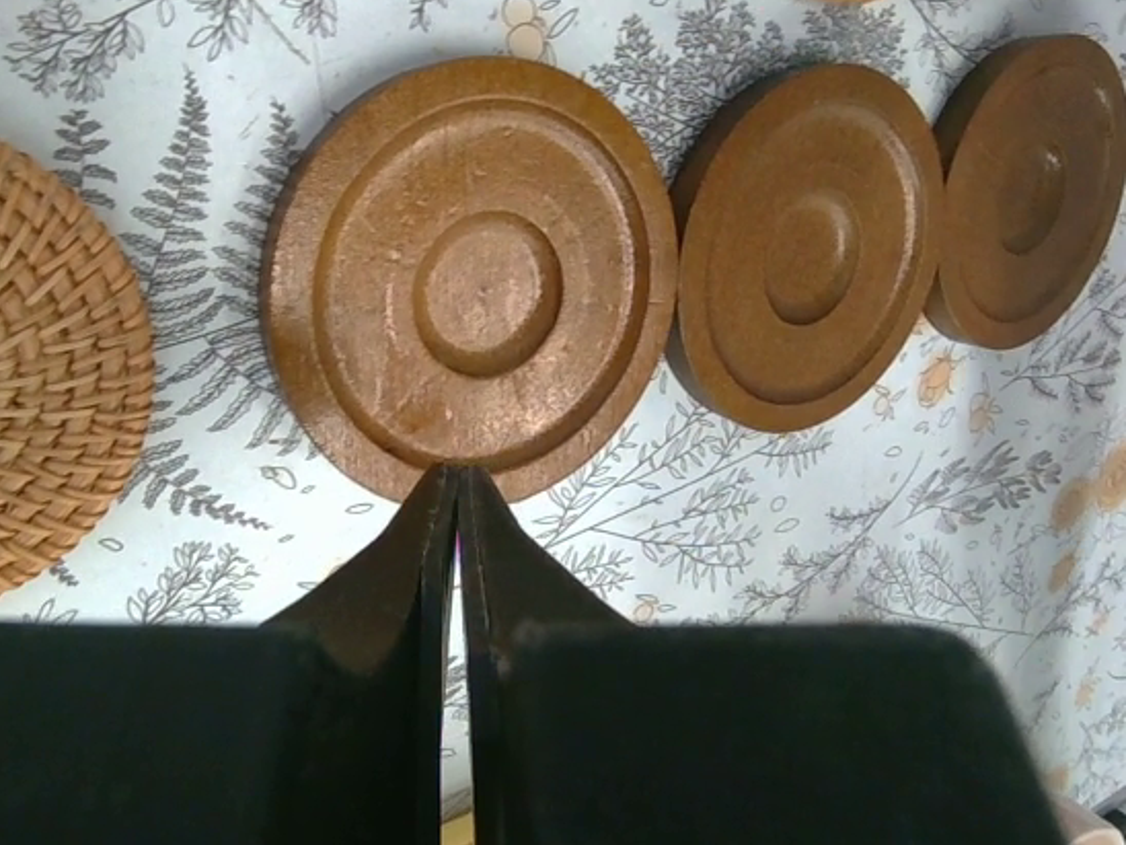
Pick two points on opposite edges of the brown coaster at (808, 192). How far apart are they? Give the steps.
Real size ≈ 10.7 cm
Edges: (804, 427), (809, 71)
Apparent size = √((809 - 804)² + (427 - 71)²) = 356 px
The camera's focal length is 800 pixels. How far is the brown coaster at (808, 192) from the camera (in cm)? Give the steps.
Distance = focal length · real size / apparent size = 800 · 10.7 / 356 = 24.0 cm
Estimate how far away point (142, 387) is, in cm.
16.4
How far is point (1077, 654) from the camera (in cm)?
42.3
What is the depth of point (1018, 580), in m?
0.370
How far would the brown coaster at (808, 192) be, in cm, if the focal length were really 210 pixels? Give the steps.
Distance = focal length · real size / apparent size = 210 · 10.7 / 356 = 6.3 cm
